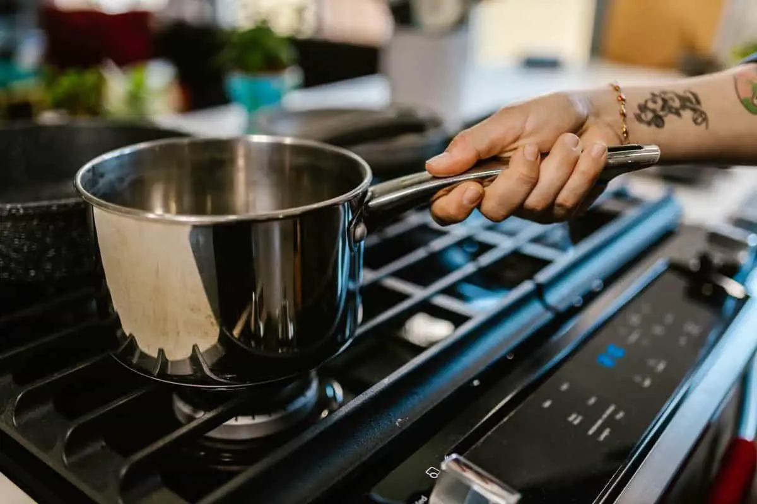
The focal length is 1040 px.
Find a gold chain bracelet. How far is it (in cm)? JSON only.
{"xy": [621, 112], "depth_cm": 76.3}
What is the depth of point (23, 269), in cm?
71.5
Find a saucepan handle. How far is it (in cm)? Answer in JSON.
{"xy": [483, 171], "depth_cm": 63.9}
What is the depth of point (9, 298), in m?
0.774
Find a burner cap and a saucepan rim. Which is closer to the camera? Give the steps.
Burner cap: pixel (258, 412), depth ≈ 65.0 cm
Saucepan rim: pixel (230, 216), depth ≈ 56.1 cm
Compare the depths: 56.1 < 65.0
Answer: saucepan rim
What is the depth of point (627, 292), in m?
0.830
